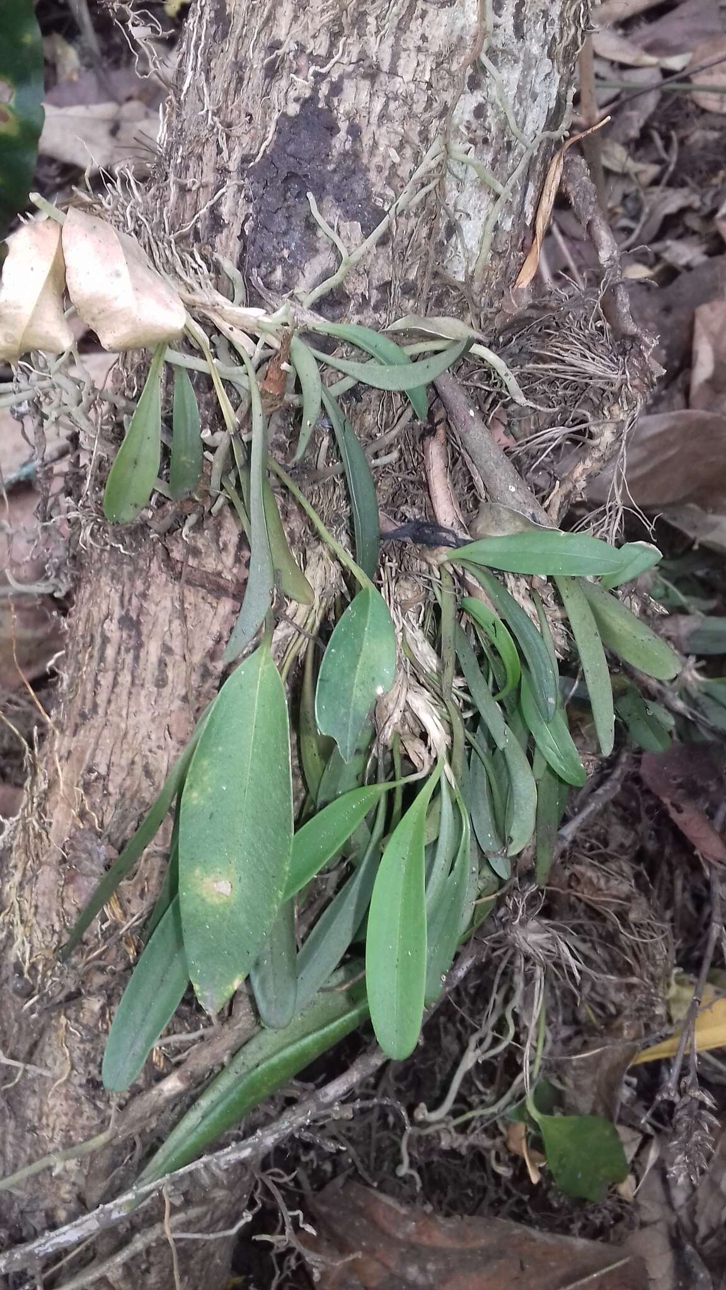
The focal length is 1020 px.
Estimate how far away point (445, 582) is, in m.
0.35
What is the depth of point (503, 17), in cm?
32.5
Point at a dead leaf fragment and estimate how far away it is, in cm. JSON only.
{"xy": [118, 286], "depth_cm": 27.0}
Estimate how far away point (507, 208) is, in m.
0.35
